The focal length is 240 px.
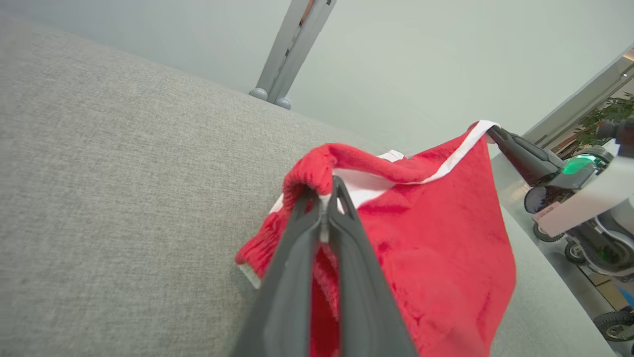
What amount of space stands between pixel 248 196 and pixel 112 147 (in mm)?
88

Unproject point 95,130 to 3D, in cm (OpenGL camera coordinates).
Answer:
(-13.9, 2.6, -14.6)

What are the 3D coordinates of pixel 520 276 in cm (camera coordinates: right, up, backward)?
(27.9, -14.5, -32.0)

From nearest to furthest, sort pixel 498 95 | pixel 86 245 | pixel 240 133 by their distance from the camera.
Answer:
1. pixel 86 245
2. pixel 240 133
3. pixel 498 95

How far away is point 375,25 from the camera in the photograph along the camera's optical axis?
20.70 inches

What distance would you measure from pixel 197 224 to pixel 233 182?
0.041m

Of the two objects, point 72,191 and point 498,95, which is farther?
point 498,95

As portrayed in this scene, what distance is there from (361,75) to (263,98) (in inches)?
9.82

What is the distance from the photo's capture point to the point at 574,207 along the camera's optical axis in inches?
7.83

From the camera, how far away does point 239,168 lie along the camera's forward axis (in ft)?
0.609

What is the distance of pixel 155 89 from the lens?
0.202m

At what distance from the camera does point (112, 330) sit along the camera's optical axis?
0.092 meters

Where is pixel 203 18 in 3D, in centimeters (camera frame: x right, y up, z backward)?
(-21.3, 28.3, -43.9)

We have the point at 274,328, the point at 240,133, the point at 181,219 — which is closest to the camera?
the point at 274,328

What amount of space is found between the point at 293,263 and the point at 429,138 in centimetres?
88.4

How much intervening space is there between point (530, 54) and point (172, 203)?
3.179 ft

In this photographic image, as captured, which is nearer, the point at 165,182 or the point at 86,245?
the point at 86,245

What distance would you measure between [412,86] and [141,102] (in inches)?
25.74

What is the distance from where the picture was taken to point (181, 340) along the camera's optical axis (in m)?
0.101

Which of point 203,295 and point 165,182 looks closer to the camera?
point 203,295

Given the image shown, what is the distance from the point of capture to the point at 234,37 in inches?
18.72

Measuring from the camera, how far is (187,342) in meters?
0.102

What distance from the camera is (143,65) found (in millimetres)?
220
